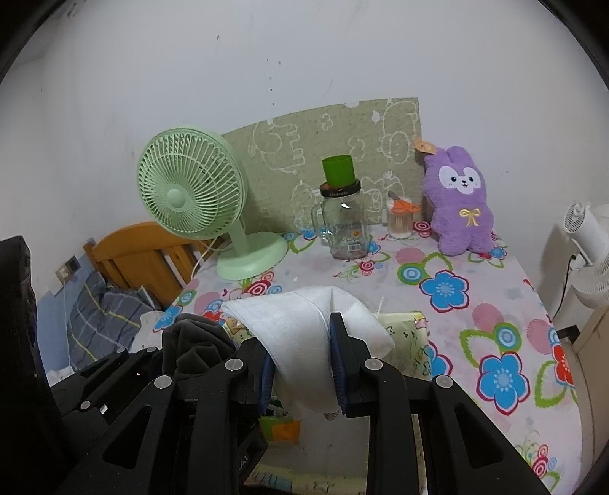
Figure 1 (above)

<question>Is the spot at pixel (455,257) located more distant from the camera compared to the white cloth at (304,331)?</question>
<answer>Yes</answer>
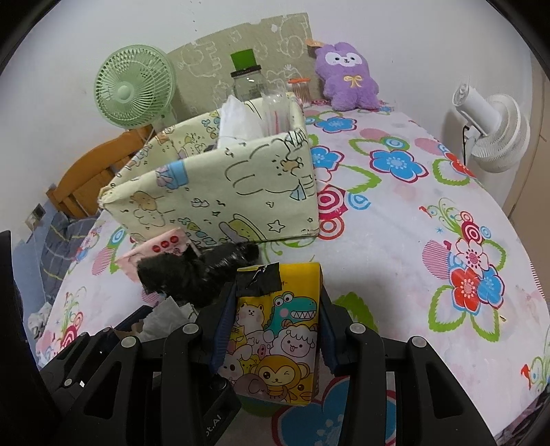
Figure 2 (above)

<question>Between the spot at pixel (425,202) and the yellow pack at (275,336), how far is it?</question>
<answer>7.9 inches</answer>
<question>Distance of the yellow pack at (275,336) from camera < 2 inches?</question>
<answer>No</answer>
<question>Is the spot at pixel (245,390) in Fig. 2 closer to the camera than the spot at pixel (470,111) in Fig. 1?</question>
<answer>Yes</answer>
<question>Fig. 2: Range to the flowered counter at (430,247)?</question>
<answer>5.8 inches</answer>
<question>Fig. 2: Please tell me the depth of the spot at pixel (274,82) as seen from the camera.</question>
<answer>19.1 inches</answer>
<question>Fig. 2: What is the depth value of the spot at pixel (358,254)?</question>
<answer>6.5 inches</answer>
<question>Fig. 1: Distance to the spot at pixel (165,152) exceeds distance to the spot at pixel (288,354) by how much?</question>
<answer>8.0 inches</answer>
